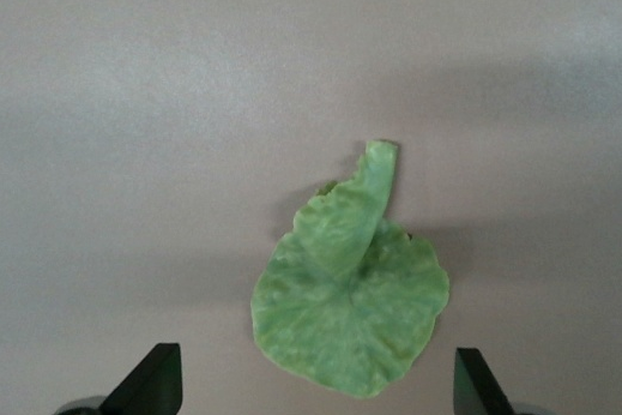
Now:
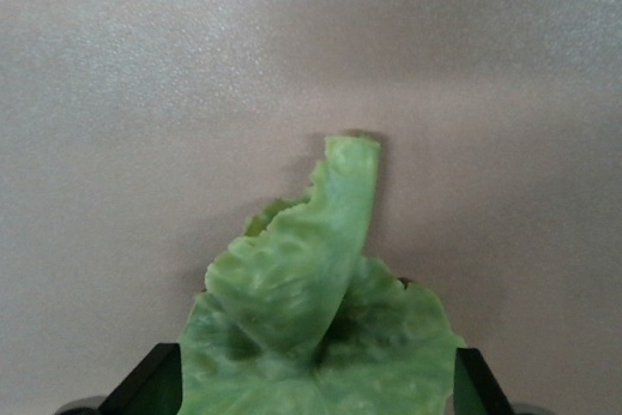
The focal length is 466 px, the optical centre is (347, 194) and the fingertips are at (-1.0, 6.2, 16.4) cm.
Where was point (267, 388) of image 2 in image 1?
[318, 308]
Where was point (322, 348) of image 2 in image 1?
[356, 279]
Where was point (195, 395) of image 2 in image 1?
[271, 310]
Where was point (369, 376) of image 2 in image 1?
[385, 302]
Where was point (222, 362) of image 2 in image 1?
[291, 286]
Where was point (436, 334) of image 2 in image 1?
[430, 269]
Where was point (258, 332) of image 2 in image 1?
[319, 261]
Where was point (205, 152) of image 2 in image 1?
[291, 151]
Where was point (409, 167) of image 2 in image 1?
[414, 162]
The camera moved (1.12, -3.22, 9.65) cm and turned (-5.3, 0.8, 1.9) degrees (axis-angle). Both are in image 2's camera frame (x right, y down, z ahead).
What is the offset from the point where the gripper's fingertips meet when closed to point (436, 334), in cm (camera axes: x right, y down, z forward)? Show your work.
Match in image 1: (430, 269)
Lens distortion: small
Corrected for the turn = (430, 269) rotated by (5.3, -0.8, -1.9) degrees = (424, 223)
Shift in y = 223 - 334 = -111 px
Pixels from centre = 223 - 194 = 29 px
Depth = (focal length * move down - pixels from centre * move ahead) / shift = (466 * (-3.22) - 29 * 9.65) / (-111) = (-1500.52 - 279.85) / (-111) = -1780.37 / (-111) = 16.0 cm
Right of the camera = (x - centre x) * depth / focal length = (436 - 347) * 16.0 / 466 = 3.1 cm
Down from the camera = (y - centre y) * depth / focal length = (334 - 194) * 16.0 / 466 = 4.8 cm
From the fingertips = (right, down, depth) - fingertips = (3.1, 4.8, 16.0) - (-1.0, 6.2, 16.4) = (4.1, -1.4, -0.4) cm
Would the fingertips close on that exact spot? maybe
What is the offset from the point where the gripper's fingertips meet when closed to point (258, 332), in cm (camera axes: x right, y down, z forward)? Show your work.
Match in image 1: (319, 261)
Lens distortion: small
Corrected for the turn = (319, 261) rotated by (5.3, -0.8, -1.9) degrees = (314, 218)
Shift in y = 218 - 332 = -114 px
Pixels from centre = 218 - 194 = 24 px
Depth = (focal length * move down - pixels from centre * move ahead) / shift = (466 * (-3.22) - 24 * 9.65) / (-114) = (-1500.52 - 231.6) / (-114) = -1732.12 / (-114) = 15.2 cm
Right of the camera = (x - centre x) * depth / focal length = (258 - 347) * 15.2 / 466 = -2.9 cm
Down from the camera = (y - centre y) * depth / focal length = (332 - 194) * 15.2 / 466 = 4.5 cm
From the fingertips = (right, down, depth) - fingertips = (-2.9, 4.5, 15.2) - (-1.0, 6.2, 16.4) = (-1.9, -1.7, -1.2) cm
Would the fingertips close on that exact spot? no
